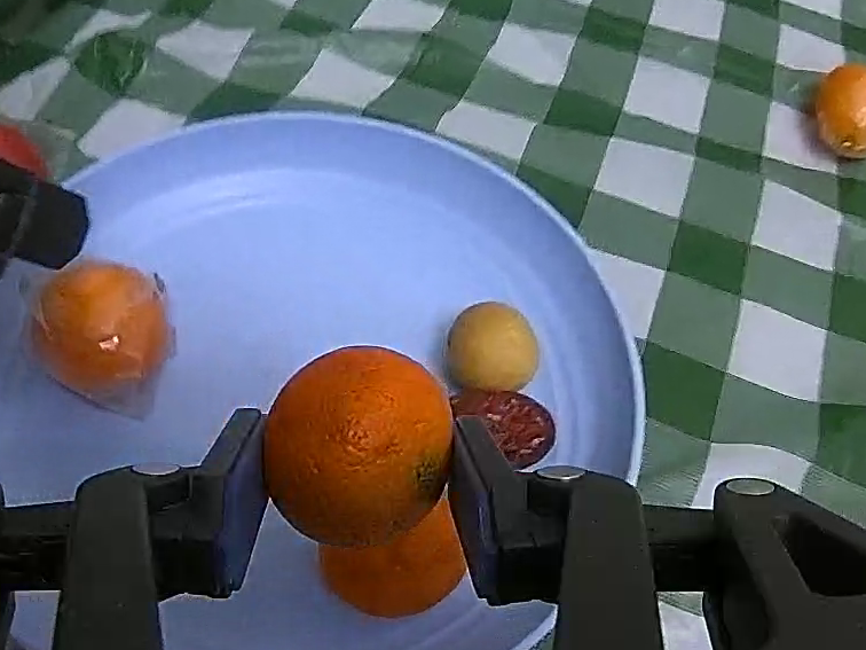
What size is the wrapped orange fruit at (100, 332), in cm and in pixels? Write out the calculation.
Actual size ≈ 4.0 cm
Edge pixels: (100, 261), (100, 402)
Size in pixels = 402 − 261 = 141 px
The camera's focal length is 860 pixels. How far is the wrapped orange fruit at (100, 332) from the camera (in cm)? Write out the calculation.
Depth = focal length × actual size ÷ size in pixels = 860 × 4.0 ÷ 141 = 24.4 cm
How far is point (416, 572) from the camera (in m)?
0.19
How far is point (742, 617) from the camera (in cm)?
7.1
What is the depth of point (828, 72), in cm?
32.0
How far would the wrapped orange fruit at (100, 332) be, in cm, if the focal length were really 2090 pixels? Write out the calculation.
Depth = focal length × actual size ÷ size in pixels = 2090 × 4.0 ÷ 141 = 59.3 cm
